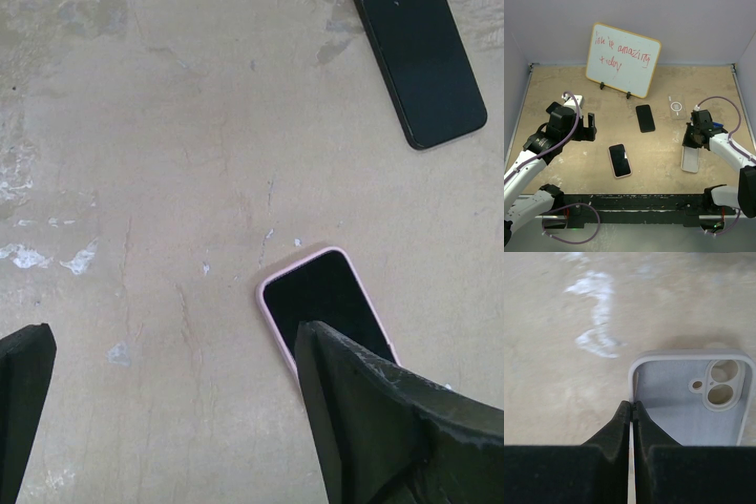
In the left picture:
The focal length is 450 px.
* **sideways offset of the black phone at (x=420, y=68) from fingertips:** Right by 182 millimeters
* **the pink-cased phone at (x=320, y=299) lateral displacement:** Right by 94 millimeters
